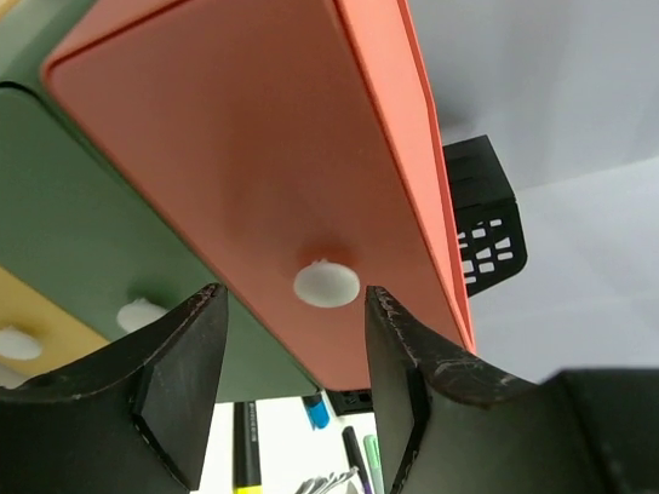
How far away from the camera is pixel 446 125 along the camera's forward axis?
26.39 inches

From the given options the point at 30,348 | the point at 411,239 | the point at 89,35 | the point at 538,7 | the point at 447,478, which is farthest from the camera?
the point at 538,7

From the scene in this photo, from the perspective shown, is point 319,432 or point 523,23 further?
point 319,432

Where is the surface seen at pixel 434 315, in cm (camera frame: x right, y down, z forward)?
(3.8, 2.5, 17.7)

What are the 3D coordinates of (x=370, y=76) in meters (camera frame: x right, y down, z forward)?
(0.009, -0.037, 0.103)

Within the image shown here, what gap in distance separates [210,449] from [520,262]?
34.7 centimetres

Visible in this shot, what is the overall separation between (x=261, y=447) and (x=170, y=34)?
1.400 feet

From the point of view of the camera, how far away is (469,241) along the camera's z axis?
49.6 cm

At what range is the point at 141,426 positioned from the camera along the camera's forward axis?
76 mm

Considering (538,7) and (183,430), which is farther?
(538,7)

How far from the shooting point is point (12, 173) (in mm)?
125

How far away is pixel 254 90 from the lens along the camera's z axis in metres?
0.105

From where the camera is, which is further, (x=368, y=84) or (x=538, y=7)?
(x=538, y=7)

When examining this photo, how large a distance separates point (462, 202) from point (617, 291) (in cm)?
56.4

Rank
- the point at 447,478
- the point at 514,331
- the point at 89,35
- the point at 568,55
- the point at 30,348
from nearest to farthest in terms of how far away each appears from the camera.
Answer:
the point at 447,478, the point at 89,35, the point at 30,348, the point at 568,55, the point at 514,331

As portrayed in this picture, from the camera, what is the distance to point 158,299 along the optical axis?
0.174m

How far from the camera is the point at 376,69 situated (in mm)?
115

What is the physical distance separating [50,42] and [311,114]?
0.219 ft

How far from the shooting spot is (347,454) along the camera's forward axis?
0.654m

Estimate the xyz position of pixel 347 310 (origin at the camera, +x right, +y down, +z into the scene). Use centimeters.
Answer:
(0.6, 2.3, 17.5)

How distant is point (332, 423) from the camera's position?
0.634 meters

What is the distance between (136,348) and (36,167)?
65mm
